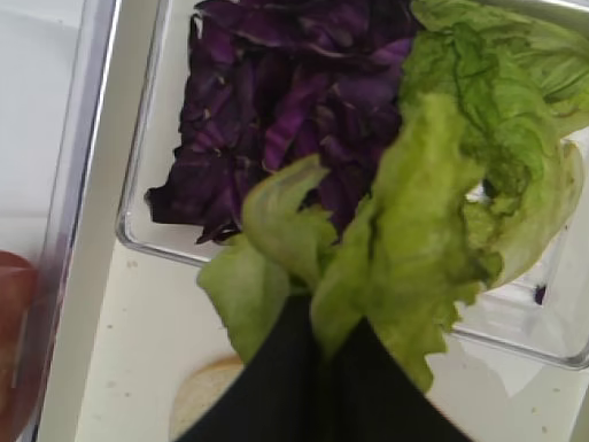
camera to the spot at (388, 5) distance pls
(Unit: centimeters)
22.0 centimetres
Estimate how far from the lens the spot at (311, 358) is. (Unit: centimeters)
9.7 centimetres
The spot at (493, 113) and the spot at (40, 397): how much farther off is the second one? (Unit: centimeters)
5.8 centimetres
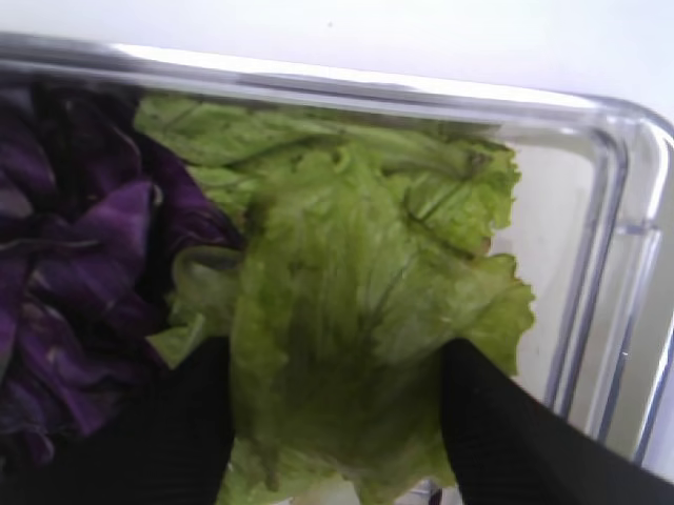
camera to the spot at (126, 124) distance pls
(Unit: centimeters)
12.0 centimetres
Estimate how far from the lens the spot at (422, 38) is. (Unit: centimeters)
13.5 centimetres
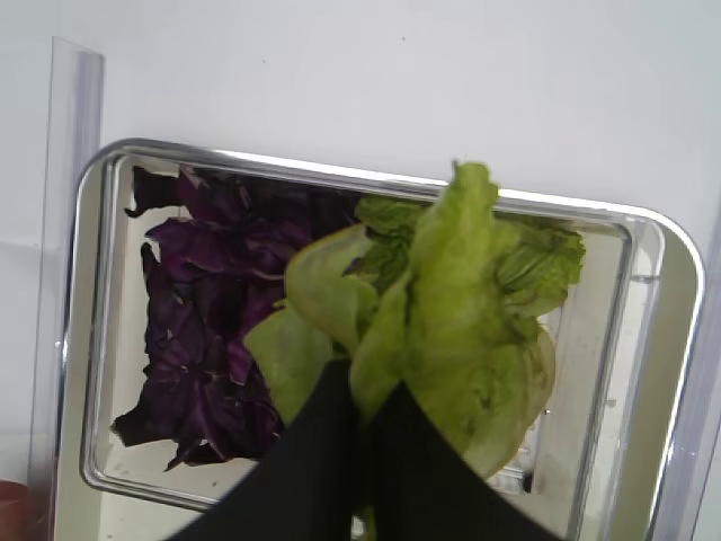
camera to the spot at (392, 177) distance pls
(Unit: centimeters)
21.8 centimetres
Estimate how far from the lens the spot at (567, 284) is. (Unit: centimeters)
22.3 centimetres
